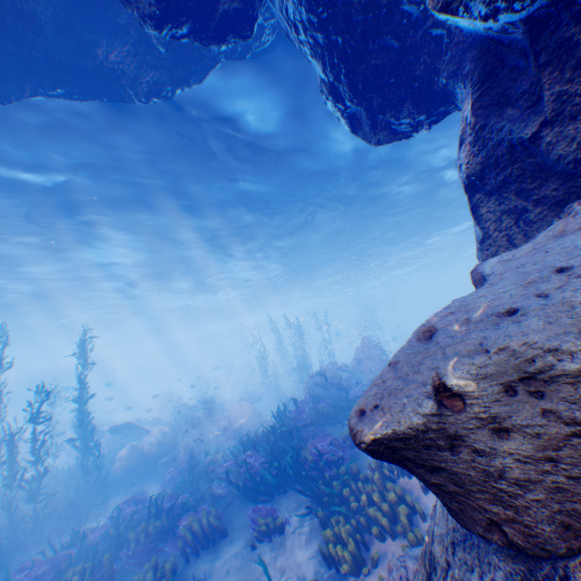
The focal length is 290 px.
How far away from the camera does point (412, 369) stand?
102 inches

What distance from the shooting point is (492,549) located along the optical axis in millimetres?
2135

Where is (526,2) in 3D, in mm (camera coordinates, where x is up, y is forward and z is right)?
(2349, 2367, 1920)

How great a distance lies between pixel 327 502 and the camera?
707 cm

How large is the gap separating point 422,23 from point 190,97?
7.21 meters

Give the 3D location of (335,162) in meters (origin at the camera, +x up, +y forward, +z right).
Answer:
(6.00, 13.66, 2.11)

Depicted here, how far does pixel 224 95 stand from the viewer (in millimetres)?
9008

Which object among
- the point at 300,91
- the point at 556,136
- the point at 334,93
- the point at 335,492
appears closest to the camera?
the point at 556,136

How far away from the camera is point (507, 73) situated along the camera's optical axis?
3.13 metres

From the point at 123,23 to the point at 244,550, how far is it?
12.2m

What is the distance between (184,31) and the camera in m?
4.54

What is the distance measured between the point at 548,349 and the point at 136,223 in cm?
1694

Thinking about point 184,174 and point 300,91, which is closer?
point 300,91

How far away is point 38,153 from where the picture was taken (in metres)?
9.66

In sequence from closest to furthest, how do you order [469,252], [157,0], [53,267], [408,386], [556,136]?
[408,386] → [556,136] → [157,0] → [53,267] → [469,252]

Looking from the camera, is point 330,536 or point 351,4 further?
point 330,536

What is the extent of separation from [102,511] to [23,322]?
2526 centimetres

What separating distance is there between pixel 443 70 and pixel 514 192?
2130mm

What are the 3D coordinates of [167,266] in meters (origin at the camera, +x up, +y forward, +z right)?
(1.83, 22.08, -9.35)

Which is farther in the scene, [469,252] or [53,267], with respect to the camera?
[469,252]

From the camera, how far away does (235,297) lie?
3784cm

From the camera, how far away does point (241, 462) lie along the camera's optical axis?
9.97 m

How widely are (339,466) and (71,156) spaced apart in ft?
42.8
